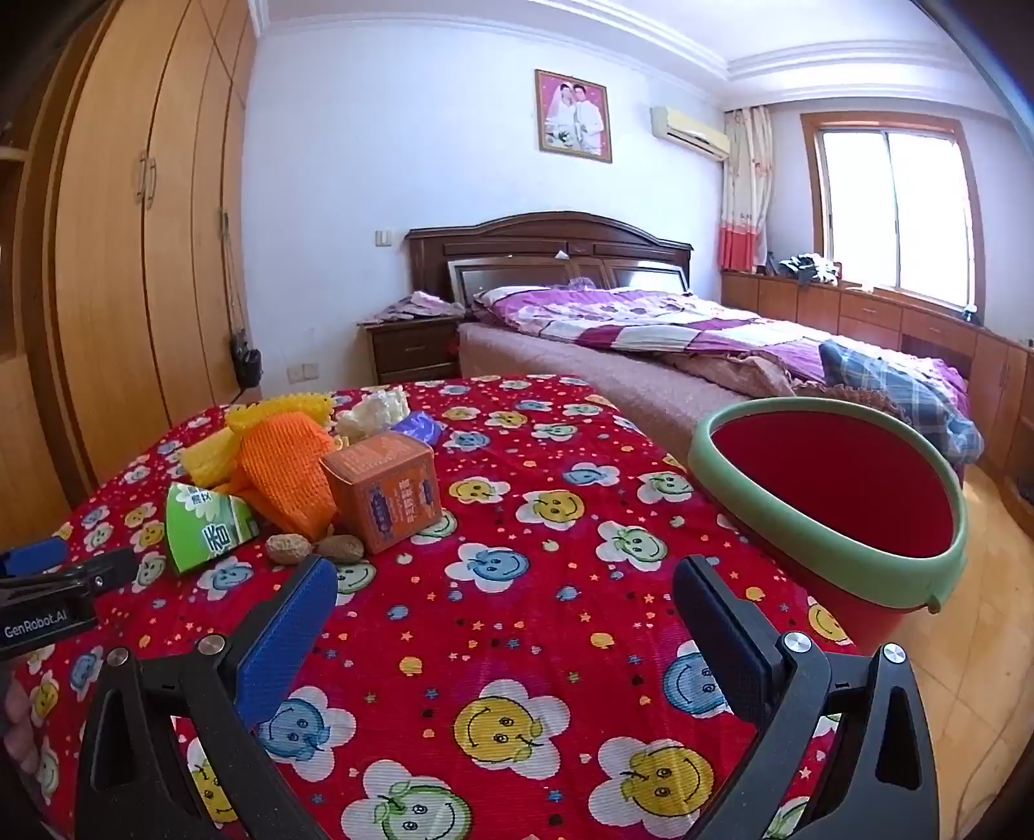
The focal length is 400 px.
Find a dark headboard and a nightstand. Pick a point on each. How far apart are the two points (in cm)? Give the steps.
Dark headboard: at (550, 249), depth ≈ 220.3 cm
Nightstand: at (414, 349), depth ≈ 179.5 cm
Difference in the image plane ≈ 100.2 cm
Depth difference = 220.3 - 179.5 = 40.8 cm
Distance = √(difference in the image plane² + depth difference²) = √(100.2² + 40.8²) = 108.2 cm
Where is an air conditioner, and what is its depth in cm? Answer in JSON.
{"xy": [689, 131], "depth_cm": 212.7}
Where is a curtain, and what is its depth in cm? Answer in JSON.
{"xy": [747, 188], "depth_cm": 241.4}
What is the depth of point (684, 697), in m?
0.107
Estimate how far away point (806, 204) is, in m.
2.160
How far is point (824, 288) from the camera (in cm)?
203.7
